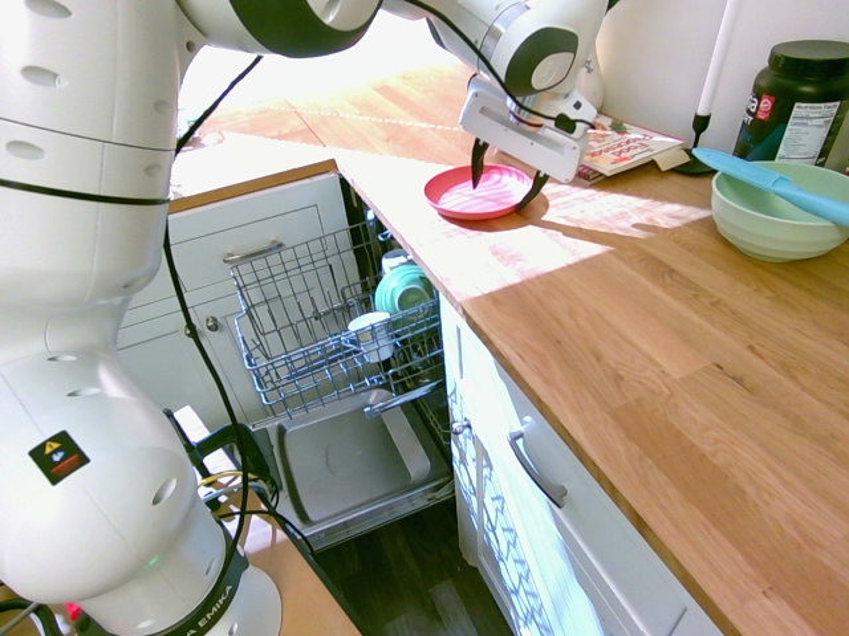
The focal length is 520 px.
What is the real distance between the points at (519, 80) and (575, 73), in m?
0.127
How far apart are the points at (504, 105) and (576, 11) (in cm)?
17.1
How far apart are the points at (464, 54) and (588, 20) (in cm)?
15.1
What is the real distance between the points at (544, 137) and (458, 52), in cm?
18.6
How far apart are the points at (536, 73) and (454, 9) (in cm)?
12.6
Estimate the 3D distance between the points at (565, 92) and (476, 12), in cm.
16.6
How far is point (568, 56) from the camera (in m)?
0.613
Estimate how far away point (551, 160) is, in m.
0.772
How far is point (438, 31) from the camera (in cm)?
64.2
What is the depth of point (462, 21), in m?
0.616
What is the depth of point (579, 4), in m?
0.599
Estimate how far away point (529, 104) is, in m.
0.708
